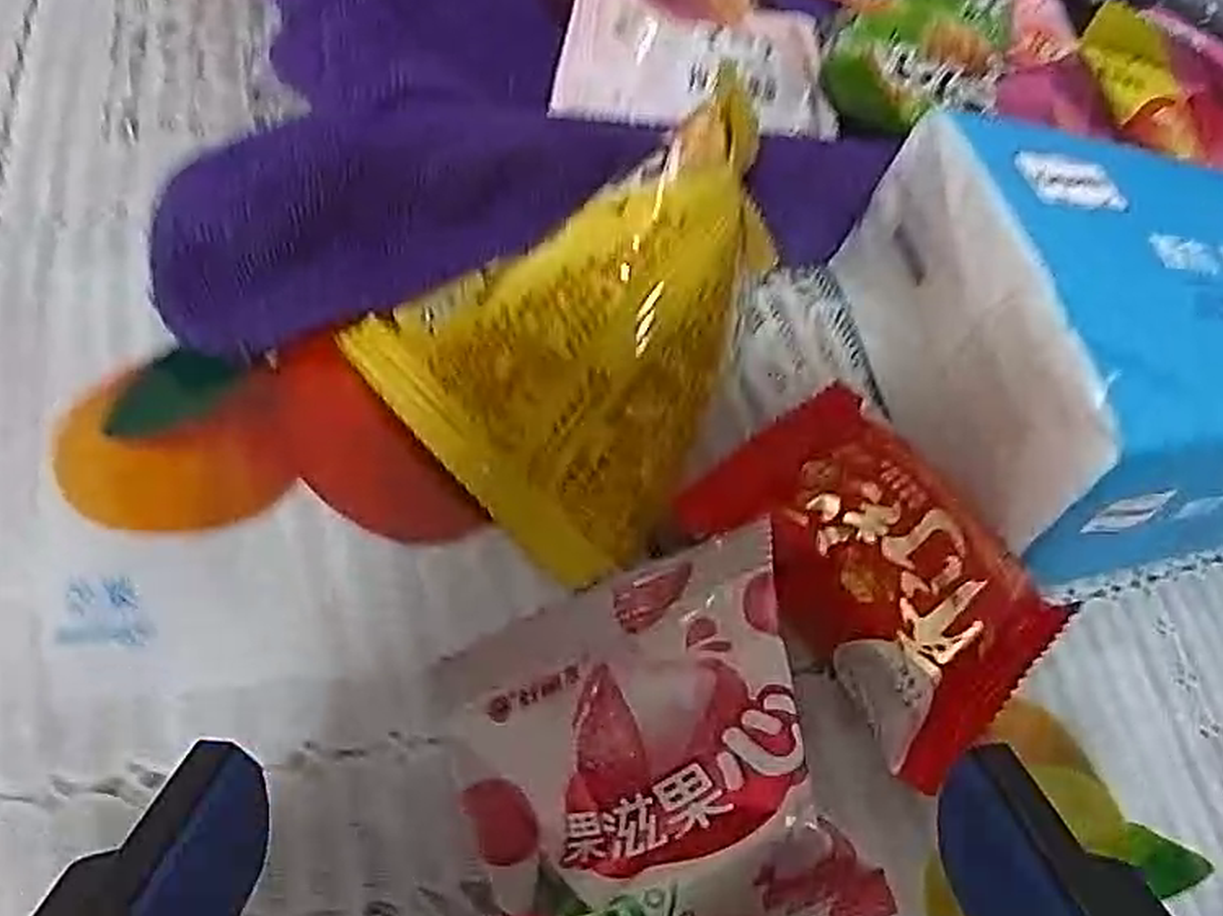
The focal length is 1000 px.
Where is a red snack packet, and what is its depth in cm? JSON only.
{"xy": [899, 589], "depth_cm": 16.9}
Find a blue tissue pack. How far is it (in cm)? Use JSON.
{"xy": [1143, 361], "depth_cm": 16.6}
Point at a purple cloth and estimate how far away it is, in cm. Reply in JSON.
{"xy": [428, 162], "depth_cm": 17.4}
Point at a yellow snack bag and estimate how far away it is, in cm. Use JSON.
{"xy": [555, 375], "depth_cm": 16.6}
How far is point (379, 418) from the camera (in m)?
0.182
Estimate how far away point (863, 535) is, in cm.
17.3
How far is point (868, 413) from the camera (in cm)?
20.1
